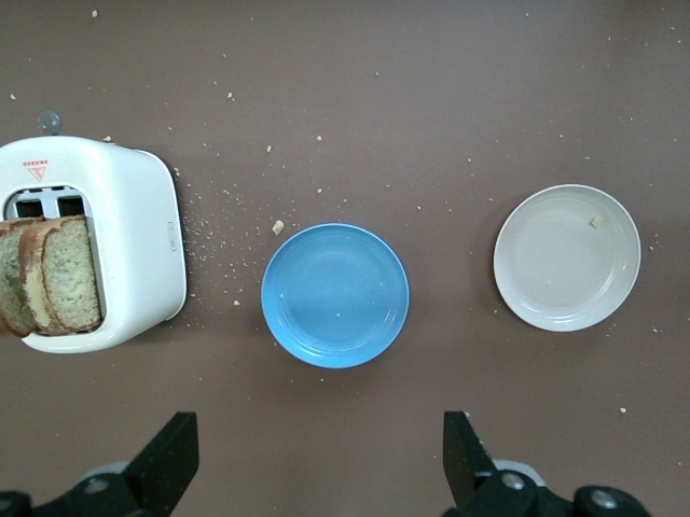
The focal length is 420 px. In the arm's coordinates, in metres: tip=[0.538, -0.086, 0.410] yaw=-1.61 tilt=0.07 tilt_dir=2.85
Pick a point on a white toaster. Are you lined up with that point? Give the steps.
White toaster: at (54, 177)
Spot straight below the gripper: (346, 263)
Gap right in the picture ≈ -0.281 m
Gap up in the picture ≈ 0.114 m
Picture right, in the arm's axes = (cos(yaw), sin(yaw)) = (cos(-1.61), sin(-1.61)) = (-0.039, -0.999)
Picture up, in the arm's axes = (-sin(yaw), cos(yaw)) = (0.999, -0.039)
Move = gap right · picture right + gap up · picture up = -0.281 · (-0.039, -0.999) + 0.114 · (0.999, -0.039) = (0.125, 0.276) m
Target = tip + move = (0.538, -0.086) + (0.125, 0.276) = (0.663, 0.190) m
Length of the move = √(0.125² + 0.276²) = 0.303 m
Lined up (within 0.02 m)? 0.303 ≥ 0.02, so no
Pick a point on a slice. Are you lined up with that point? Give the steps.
Slice: at (58, 277)
Spot straight below the gripper: (346, 263)
Gap right in the picture ≈ -0.256 m
Gap up in the picture ≈ 0.022 m (measured parallel to the ground, though from here the point appears below the landing spot)
Picture right, in the arm's axes = (cos(yaw), sin(yaw)) = (cos(-1.61), sin(-1.61)) = (-0.039, -0.999)
Picture up, in the arm's axes = (-sin(yaw), cos(yaw)) = (0.999, -0.039)
Move = gap right · picture right + gap up · picture up = -0.256 · (-0.039, -0.999) + 0.022 · (0.999, -0.039) = (0.032, 0.255) m
Target = tip + move = (0.538, -0.086) + (0.032, 0.255) = (0.570, 0.169) m
Length of the move = √(0.032² + 0.255²) = 0.257 m
Lined up (within 0.02 m)? 0.257 ≥ 0.02, so no
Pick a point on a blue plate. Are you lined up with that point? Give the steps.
Blue plate: at (334, 290)
Spot straight below the gripper: (346, 263)
Gap right in the picture ≈ -0.017 m
Gap up in the picture ≈ -0.037 m
Picture right, in the arm's axes = (cos(yaw), sin(yaw)) = (cos(-1.61), sin(-1.61)) = (-0.039, -0.999)
Picture up, in the arm's axes = (-sin(yaw), cos(yaw)) = (0.999, -0.039)
Move = gap right · picture right + gap up · picture up = -0.017 · (-0.039, -0.999) + (-0.037) · (0.999, -0.039) = (-0.036, 0.018) m
Target = tip + move = (0.538, -0.086) + (-0.036, 0.018) = (0.502, -0.068) m
Length of the move = √((-0.036)² + 0.018²) = 0.040 m
Lined up (within 0.02 m)? 0.040 ≥ 0.02, so no
